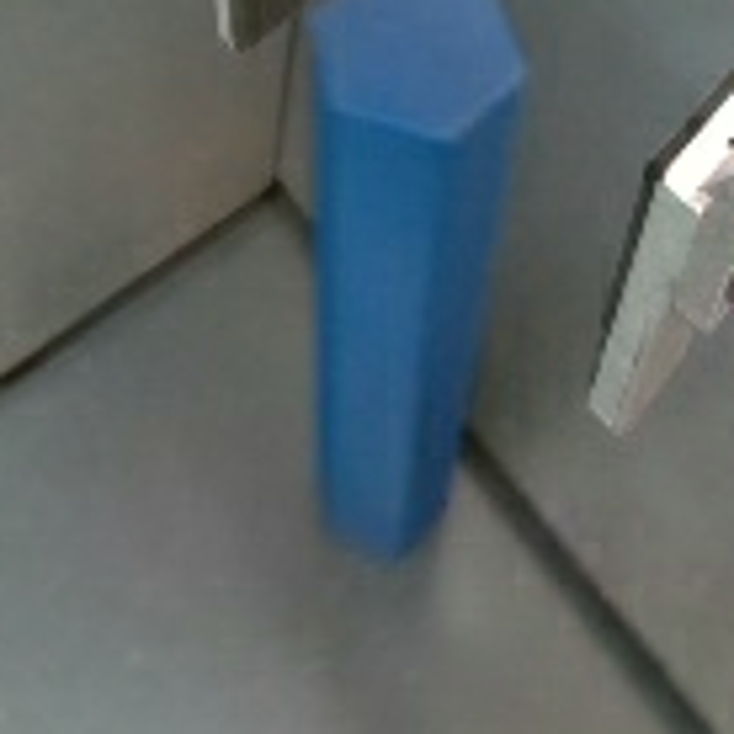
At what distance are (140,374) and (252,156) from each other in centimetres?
8.7

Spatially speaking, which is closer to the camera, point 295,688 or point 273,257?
point 295,688

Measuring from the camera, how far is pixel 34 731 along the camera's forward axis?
0.869 ft

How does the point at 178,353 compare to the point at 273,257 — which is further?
the point at 273,257

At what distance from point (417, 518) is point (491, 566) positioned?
0.032 meters

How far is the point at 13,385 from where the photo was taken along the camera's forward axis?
0.323 m

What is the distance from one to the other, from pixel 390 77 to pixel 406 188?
0.019 m

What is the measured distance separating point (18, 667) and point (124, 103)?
0.536 ft

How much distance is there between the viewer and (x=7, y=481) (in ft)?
0.998

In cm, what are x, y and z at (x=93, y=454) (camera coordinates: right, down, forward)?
(-10.2, 2.4, 31.0)

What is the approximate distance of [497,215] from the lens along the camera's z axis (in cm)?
21.3

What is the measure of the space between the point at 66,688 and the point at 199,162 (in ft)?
0.537

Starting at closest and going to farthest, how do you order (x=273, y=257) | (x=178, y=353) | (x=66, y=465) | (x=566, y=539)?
(x=566, y=539) → (x=66, y=465) → (x=178, y=353) → (x=273, y=257)

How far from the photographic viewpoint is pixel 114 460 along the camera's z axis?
30.9 centimetres

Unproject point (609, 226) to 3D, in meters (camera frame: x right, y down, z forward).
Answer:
(0.083, -0.037, 0.285)

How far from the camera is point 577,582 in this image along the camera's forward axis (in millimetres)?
294

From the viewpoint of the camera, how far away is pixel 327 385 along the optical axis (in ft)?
0.810

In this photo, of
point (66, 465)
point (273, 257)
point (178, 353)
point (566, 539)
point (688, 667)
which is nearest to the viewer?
point (688, 667)

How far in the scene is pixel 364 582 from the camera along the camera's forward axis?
292 millimetres

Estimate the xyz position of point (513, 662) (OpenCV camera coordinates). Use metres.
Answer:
(0.049, 0.074, 0.281)

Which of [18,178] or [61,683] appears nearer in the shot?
[61,683]

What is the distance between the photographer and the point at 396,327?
21.8 centimetres

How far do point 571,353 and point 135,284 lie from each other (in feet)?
0.585
